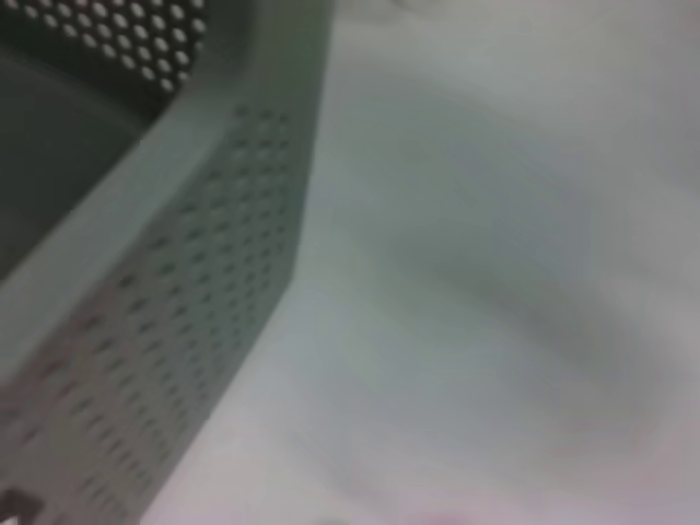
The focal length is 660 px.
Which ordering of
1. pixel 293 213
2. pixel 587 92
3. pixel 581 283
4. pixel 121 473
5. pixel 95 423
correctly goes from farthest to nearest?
1. pixel 587 92
2. pixel 581 283
3. pixel 293 213
4. pixel 121 473
5. pixel 95 423

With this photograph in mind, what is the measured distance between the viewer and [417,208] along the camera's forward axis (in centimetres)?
30.4

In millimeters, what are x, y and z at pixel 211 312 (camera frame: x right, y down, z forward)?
(-36, 12, 181)

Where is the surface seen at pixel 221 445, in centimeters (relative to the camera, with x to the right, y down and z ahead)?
(-4.4, 6.5, 24.2)

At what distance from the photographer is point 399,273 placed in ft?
0.938

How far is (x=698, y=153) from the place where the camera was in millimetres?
338

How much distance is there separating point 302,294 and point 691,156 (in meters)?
0.211

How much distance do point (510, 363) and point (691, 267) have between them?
0.336 feet

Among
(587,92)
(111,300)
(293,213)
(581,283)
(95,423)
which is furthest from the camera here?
(587,92)

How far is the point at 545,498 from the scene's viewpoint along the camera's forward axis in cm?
24.5

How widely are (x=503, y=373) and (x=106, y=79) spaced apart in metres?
0.210

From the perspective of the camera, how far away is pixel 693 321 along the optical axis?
0.948 feet

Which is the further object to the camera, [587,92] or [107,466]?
[587,92]

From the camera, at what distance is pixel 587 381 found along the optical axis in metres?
0.270

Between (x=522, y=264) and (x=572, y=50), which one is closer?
(x=522, y=264)

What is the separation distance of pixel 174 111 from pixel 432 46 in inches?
10.73

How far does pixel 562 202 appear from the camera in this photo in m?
0.314

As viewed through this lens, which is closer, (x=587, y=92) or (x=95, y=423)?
(x=95, y=423)

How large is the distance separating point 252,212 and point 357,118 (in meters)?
0.167

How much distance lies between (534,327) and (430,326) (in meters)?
0.044

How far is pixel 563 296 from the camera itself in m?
0.288

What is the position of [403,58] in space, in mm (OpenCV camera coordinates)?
(32, -109, 351)

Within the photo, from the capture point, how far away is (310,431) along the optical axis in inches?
9.78
